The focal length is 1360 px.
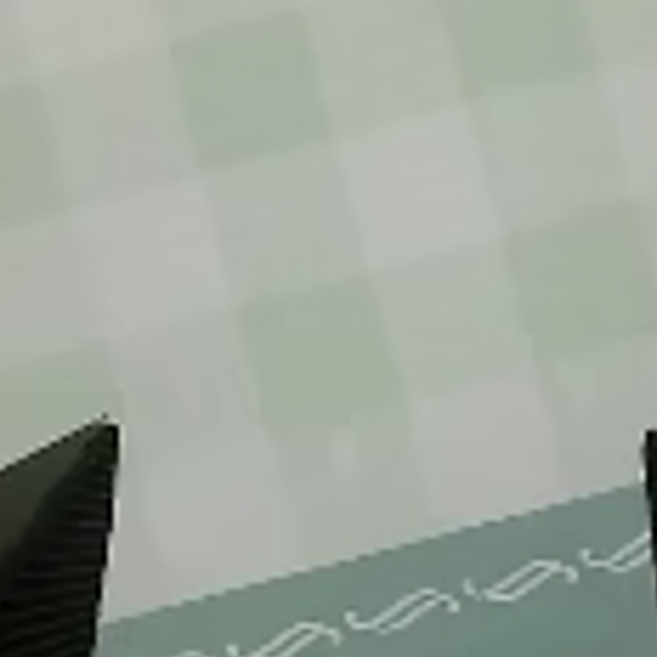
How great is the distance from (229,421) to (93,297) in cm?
5.3

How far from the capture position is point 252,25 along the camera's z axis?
388 mm

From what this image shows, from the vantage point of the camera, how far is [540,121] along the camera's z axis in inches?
15.17

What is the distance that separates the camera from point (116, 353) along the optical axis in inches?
15.57

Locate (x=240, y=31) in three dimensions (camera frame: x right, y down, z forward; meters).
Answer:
(-0.025, -0.085, 0.389)

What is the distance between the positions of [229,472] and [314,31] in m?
0.129

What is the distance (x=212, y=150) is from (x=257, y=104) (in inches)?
0.72

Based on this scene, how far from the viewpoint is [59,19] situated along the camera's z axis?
39.1cm

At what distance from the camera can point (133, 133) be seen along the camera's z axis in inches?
15.43

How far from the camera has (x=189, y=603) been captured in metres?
0.398

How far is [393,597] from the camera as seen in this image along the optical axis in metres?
0.394

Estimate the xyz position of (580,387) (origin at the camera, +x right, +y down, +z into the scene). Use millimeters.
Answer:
(72, 17, 388)

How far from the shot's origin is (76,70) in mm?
392

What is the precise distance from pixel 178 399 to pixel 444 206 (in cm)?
9.4

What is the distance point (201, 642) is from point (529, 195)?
16.0cm

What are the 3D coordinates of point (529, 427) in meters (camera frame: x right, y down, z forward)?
(0.058, 0.028, 0.390)

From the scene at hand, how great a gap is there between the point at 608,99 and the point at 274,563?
0.164 m

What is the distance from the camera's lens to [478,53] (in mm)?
385
